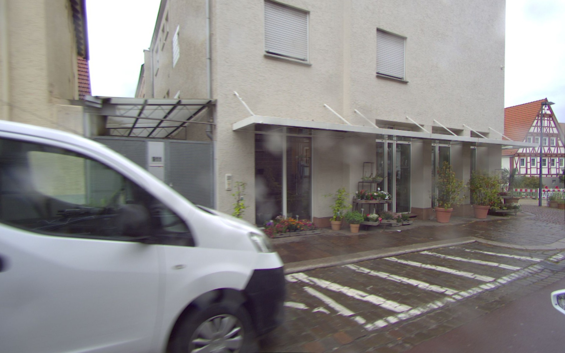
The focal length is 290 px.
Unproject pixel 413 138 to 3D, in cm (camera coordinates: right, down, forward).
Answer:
(421, -127, 945)

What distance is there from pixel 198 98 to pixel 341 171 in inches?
166

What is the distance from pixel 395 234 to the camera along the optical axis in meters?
8.28

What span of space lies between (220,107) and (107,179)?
16.0 feet

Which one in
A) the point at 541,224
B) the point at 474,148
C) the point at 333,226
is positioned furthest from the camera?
the point at 474,148

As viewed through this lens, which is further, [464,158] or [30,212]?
[464,158]

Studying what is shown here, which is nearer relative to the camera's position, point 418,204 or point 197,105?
point 197,105

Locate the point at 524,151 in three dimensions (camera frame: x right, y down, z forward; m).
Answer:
(31.63, -3.49, 38.18)

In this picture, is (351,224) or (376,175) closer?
(351,224)

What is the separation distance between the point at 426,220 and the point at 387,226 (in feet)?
6.46

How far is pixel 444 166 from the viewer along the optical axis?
9306 mm

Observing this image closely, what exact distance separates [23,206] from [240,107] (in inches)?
183

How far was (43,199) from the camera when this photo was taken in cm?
166

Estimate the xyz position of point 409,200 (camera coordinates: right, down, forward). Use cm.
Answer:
(434, 72, 1007)

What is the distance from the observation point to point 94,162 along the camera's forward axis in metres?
1.79

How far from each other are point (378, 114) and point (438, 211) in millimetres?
3584

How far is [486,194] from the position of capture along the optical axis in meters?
9.96

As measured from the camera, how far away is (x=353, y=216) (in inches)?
291

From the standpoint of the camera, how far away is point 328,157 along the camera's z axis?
8.01 meters

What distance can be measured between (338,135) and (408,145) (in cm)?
330

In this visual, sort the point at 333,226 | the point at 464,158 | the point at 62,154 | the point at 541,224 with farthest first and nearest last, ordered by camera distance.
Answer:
the point at 464,158 > the point at 541,224 > the point at 333,226 > the point at 62,154

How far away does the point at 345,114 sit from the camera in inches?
316

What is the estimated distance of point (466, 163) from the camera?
10985 mm
